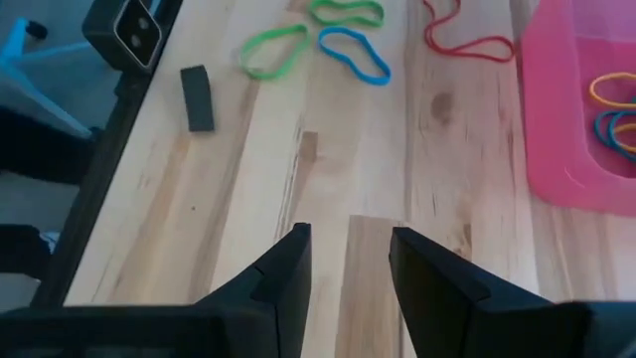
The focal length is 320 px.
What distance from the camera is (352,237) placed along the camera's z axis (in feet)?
0.75

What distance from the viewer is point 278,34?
0.30 m

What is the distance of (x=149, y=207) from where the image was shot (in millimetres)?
237

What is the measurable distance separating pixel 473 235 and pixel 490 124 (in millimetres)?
95

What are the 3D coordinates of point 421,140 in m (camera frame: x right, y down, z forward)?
(0.078, -0.032, 0.257)

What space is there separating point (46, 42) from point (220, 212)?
1743mm

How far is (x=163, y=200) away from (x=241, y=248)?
71 millimetres

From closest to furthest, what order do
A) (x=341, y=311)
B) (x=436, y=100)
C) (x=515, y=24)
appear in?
(x=341, y=311) < (x=436, y=100) < (x=515, y=24)

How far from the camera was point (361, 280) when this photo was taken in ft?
0.72

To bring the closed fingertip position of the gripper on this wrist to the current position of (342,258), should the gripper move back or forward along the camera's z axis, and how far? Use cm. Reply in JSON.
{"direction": "forward", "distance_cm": 11.5}

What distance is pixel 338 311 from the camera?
0.21 m

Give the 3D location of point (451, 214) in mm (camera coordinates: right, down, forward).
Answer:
(94, 25, 235)

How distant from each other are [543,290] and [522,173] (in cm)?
8.6

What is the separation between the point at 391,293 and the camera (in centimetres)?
21.5

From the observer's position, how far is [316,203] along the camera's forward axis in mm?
238

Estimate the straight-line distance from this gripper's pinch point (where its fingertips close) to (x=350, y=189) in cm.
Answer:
13.4

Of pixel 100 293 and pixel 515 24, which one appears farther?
pixel 515 24

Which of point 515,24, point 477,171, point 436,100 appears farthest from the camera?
point 515,24

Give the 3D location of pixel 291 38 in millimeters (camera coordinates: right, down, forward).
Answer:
(-29, -130, 295)

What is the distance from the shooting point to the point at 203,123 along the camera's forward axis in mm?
250

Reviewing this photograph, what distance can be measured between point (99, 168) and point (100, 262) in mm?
73

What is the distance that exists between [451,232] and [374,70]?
15.1cm

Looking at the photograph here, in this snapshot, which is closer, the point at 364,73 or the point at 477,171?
the point at 477,171

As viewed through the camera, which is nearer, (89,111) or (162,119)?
(162,119)

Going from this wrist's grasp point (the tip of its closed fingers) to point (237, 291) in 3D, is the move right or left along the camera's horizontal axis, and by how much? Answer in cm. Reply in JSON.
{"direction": "left", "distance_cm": 2.7}

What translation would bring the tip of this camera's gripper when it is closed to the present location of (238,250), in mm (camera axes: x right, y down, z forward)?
(-69, 30, 116)

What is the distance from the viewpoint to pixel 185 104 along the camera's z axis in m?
0.27
